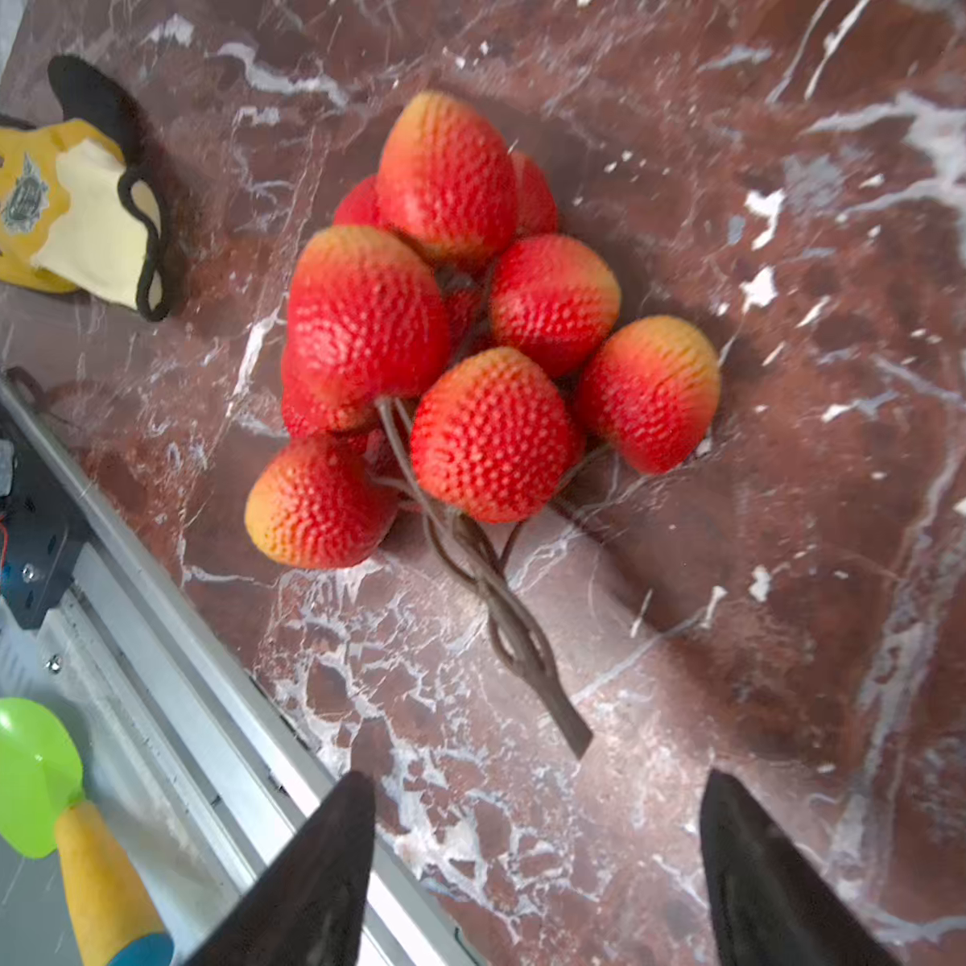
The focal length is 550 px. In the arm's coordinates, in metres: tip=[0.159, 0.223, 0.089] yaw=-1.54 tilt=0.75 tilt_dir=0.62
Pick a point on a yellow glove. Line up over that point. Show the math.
Yellow glove: pixel (62, 211)
Spot straight below the gripper: (647, 695)
Gap right in the image ~ -0.301 m
Gap up in the image ~ 0.216 m
Image right, in the arm's axes = (cos(yaw), sin(yaw)) = (cos(-1.54), sin(-1.54)) = (0.031, -1.000)
Image up, in the arm's axes = (-sin(yaw), cos(yaw)) = (1.000, 0.031)
Move = gap right * image right + gap up * image up = -0.301 * (0.031, -1.000) + 0.216 * (1.000, 0.031) = (0.207, 0.308) m
Goal = tip + move = (0.159, 0.223) + (0.207, 0.308) = (0.366, 0.531) m
Distance to move = sqrt(0.207**2 + 0.308**2) = 0.371 m
Lined up before moving (within 0.02 m)? 0.371 >= 0.02, so no
